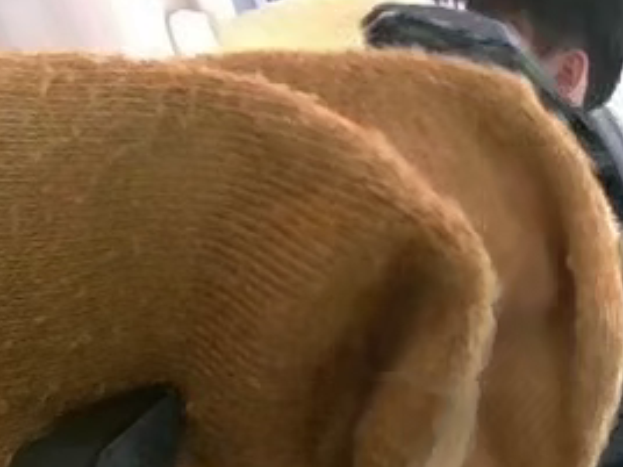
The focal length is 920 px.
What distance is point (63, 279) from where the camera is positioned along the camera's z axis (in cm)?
8.9

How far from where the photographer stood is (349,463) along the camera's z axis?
0.309 ft

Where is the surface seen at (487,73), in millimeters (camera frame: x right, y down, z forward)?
(19, -17, 101)

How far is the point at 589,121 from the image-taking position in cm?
19.8

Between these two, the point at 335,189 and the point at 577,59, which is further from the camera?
the point at 577,59

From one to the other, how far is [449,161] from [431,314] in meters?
0.023

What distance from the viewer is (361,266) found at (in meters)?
0.084

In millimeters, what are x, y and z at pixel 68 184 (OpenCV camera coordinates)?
(-22, -4, 87)

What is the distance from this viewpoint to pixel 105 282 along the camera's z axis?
0.092 m

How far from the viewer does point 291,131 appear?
0.089 m

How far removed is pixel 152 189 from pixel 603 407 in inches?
2.12

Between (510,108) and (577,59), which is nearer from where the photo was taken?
(510,108)

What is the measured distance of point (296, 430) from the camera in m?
0.096

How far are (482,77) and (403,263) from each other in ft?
0.091

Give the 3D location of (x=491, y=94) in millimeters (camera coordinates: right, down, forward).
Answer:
(19, -15, 100)

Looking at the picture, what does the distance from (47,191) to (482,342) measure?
43mm

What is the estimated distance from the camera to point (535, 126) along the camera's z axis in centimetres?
10.0

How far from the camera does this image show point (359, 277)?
0.085m

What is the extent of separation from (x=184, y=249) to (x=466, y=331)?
0.097 ft

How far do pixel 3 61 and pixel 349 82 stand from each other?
0.113 ft
